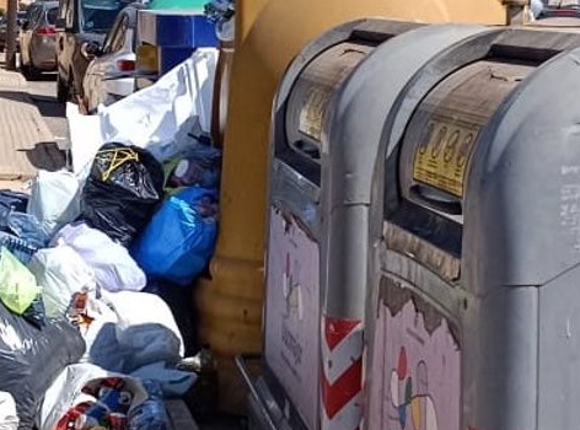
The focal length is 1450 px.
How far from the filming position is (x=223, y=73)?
7.72m

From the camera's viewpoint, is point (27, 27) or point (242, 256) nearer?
point (242, 256)

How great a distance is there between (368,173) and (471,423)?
4.73 feet

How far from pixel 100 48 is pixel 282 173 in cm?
1358

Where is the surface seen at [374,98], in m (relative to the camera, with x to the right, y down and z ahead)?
(0.26, -0.36, 4.53)

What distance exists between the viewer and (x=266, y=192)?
6.45 metres

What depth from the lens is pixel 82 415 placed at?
601cm

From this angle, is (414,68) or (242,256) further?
(242,256)

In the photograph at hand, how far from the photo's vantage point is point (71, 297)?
6923 mm

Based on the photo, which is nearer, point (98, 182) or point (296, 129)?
point (296, 129)

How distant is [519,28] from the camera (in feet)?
12.4

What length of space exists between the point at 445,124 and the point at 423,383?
655 mm

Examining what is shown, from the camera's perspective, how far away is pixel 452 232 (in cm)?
354

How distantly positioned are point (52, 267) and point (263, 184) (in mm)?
1147

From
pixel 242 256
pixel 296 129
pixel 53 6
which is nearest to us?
pixel 296 129

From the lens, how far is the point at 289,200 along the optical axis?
5.44 metres

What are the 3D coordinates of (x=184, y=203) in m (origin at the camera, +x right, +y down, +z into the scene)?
(-0.53, -0.06, 7.24)

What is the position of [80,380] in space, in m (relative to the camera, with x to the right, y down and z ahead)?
(-0.89, 0.71, 6.16)

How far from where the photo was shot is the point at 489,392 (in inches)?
124

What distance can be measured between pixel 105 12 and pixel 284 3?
15.5 metres

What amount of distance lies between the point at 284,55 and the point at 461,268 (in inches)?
128

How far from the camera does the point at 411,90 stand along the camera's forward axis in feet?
12.9

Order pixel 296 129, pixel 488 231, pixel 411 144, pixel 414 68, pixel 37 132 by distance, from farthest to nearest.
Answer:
pixel 37 132 > pixel 296 129 > pixel 414 68 > pixel 411 144 > pixel 488 231
